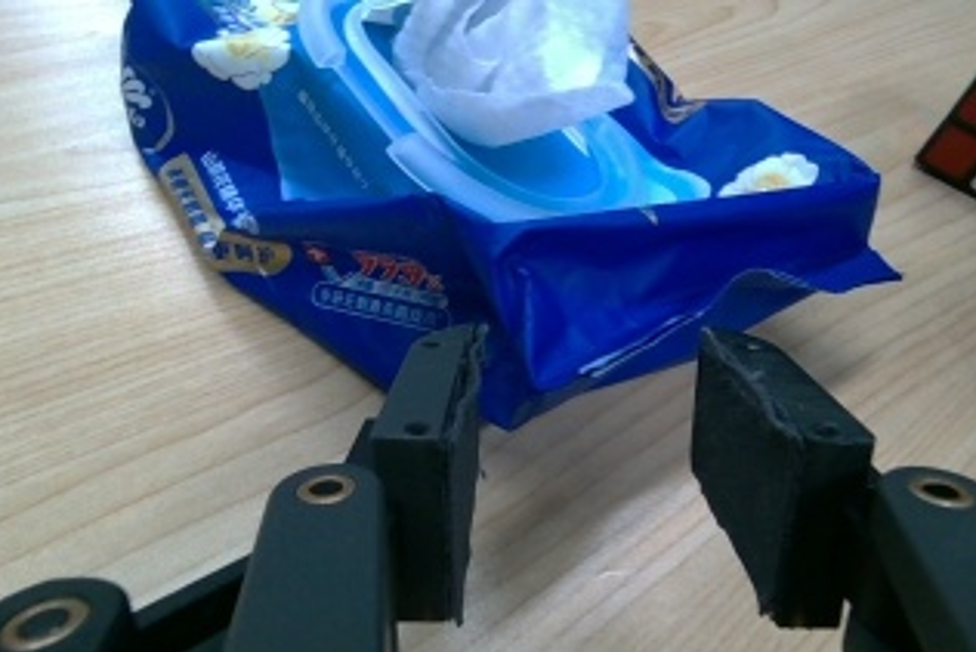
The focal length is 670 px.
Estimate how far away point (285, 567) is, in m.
0.06
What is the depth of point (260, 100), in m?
0.15
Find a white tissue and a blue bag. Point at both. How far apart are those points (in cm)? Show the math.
White tissue: pixel (511, 66), depth ≈ 14.8 cm
Blue bag: pixel (563, 239), depth ≈ 10.8 cm
Difference across the image ≈ 4.7 cm
Depth difference = 14.8 − 10.8 = 4.0 cm
Straight-line distance = √(difference across the image² + depth difference²) = √(4.7² + 4.0²) = 6.2 cm
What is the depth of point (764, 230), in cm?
13.9
